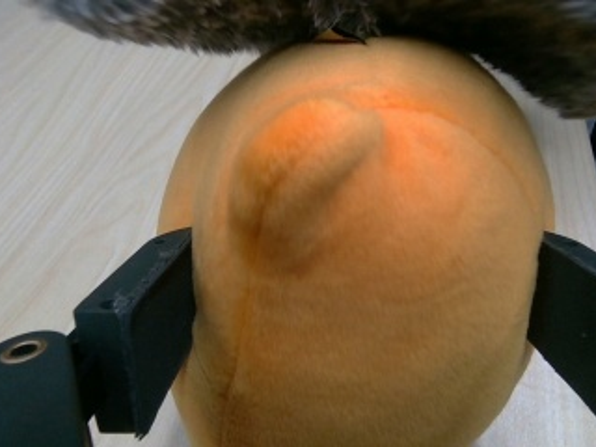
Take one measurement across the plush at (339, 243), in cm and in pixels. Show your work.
Actual span ~ 7.0 cm
Edge pixels: (194, 243), (539, 243)
Span in the image = 539 - 194 = 345 px
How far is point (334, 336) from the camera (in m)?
0.069
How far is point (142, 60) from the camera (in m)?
0.322
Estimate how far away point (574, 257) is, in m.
0.077
